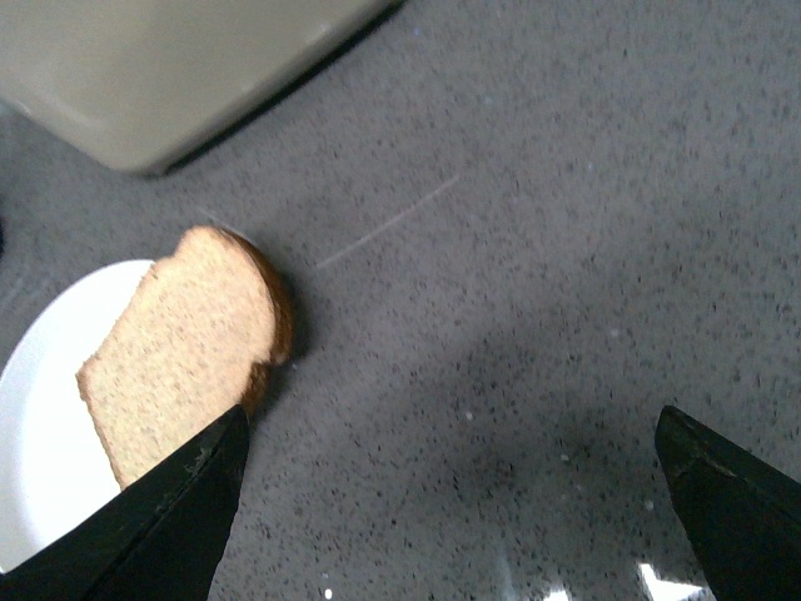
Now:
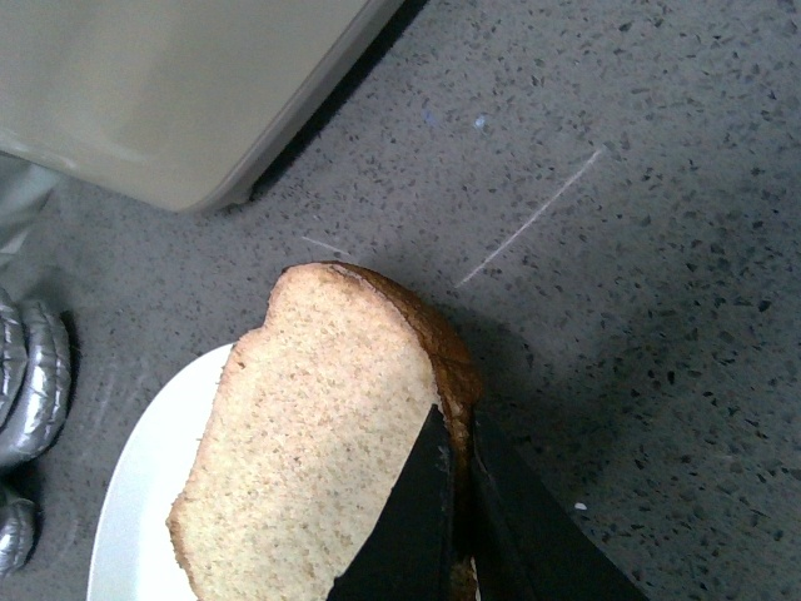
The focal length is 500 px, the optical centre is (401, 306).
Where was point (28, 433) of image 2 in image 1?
out of view
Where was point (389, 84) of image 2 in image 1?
[266, 130]
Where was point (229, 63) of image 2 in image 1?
[169, 98]
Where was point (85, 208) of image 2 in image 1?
[29, 141]
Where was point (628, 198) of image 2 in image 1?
[354, 225]
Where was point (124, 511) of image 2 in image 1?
[26, 355]
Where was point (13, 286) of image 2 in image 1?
out of view
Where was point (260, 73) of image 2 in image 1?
[187, 107]
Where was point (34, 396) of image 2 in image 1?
out of view
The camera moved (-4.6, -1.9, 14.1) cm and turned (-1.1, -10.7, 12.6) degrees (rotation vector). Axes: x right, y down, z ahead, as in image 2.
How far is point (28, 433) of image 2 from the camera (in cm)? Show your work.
Match in image 1: out of view, so can't triangulate
Estimated depth ≈ 27.8 cm
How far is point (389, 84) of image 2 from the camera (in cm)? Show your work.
Match in image 1: (266, 130)
Lens distortion: small
Without the rotation = (266, 130) rotated by (1.1, 10.7, -12.6) degrees = (327, 149)
Shift in y = 149 − 84 = 65 px
Pixels from centre = 149 − 306 = -157 px
Depth = (focal length × move down − pixels from centre × move ahead) ÷ shift = (500 × (-1.9) − (-157) × 14.1) ÷ 65 = (-950 − (-2213.7)) ÷ 65 = 1263.7 ÷ 65 = 19.4 cm
